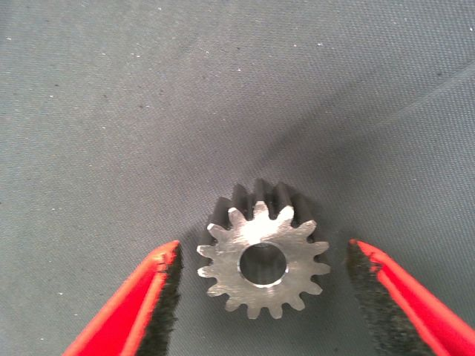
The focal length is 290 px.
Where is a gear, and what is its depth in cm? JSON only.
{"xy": [263, 266], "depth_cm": 10.3}
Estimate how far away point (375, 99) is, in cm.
9.7
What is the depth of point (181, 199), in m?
0.110
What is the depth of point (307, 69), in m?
0.095
